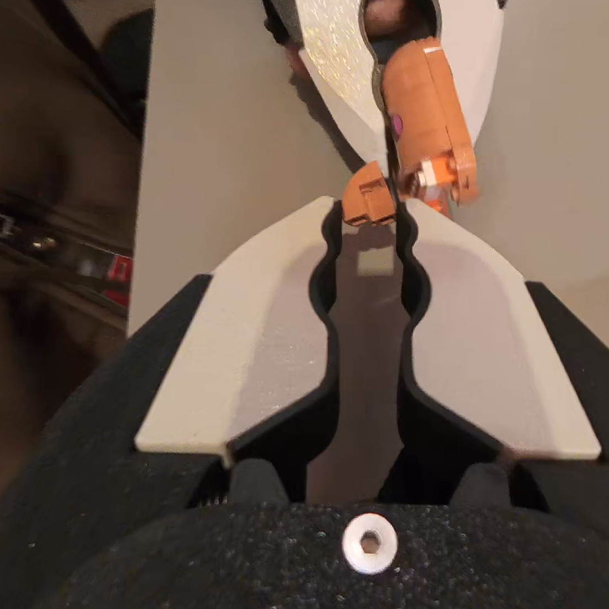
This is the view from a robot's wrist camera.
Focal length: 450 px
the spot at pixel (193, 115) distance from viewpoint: 254 mm
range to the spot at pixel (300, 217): 114 mm
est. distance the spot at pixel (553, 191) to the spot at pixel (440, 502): 139 mm
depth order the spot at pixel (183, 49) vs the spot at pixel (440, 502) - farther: the spot at pixel (183, 49)
